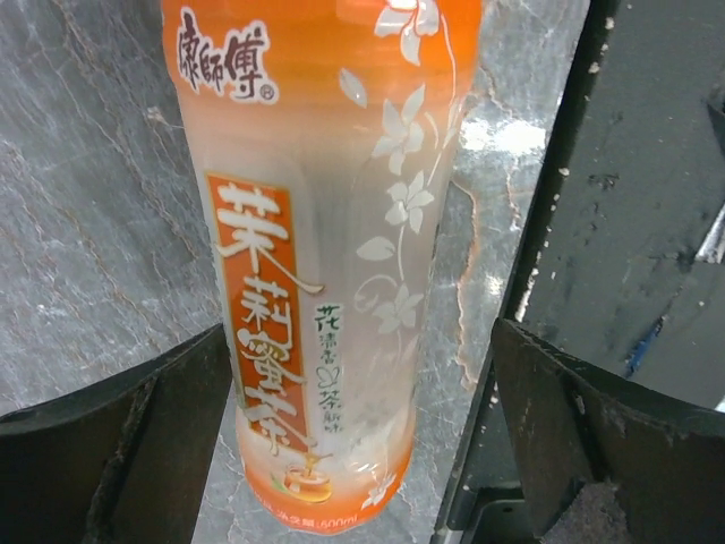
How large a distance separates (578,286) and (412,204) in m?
0.114

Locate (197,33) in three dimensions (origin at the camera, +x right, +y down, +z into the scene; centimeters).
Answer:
(-2.9, -4.0, 7.4)

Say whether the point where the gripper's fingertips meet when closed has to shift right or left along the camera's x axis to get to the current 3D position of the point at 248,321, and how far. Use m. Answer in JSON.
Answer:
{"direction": "left", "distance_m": 0.026}

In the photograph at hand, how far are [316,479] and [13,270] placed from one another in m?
0.134

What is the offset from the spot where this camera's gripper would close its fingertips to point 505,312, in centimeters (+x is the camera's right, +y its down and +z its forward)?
(5.8, -0.3, 3.4)

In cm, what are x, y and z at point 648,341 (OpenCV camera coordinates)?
(12.2, 3.0, 19.2)

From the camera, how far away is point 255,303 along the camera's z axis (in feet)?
0.323

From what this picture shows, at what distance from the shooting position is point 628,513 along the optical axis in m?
0.073

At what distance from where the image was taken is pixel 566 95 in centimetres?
13.7

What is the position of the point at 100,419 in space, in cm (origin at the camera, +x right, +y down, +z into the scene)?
(-4.5, 2.5, 7.4)

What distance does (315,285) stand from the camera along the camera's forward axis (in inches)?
3.68

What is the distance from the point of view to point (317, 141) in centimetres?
7.8

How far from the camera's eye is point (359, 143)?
3.13 inches

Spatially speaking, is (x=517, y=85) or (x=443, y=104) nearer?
(x=443, y=104)

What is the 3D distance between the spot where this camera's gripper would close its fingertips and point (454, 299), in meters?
0.047

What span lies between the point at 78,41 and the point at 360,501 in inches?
6.09

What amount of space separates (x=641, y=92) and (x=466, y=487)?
21.7 centimetres

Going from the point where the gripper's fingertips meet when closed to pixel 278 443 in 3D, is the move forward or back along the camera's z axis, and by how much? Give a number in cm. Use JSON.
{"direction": "back", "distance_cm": 2.8}

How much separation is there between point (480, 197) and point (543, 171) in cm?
2.3

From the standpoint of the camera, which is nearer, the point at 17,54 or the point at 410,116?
the point at 410,116

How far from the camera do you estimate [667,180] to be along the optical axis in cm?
15.1

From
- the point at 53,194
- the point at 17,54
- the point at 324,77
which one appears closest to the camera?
the point at 324,77

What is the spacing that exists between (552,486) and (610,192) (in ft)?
0.334

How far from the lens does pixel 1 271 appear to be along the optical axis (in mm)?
161

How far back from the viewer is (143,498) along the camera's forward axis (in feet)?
0.287

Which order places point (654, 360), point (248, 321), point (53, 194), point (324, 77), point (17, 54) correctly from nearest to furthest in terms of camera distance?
point (324, 77) < point (248, 321) < point (17, 54) < point (53, 194) < point (654, 360)

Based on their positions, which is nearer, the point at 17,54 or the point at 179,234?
the point at 17,54
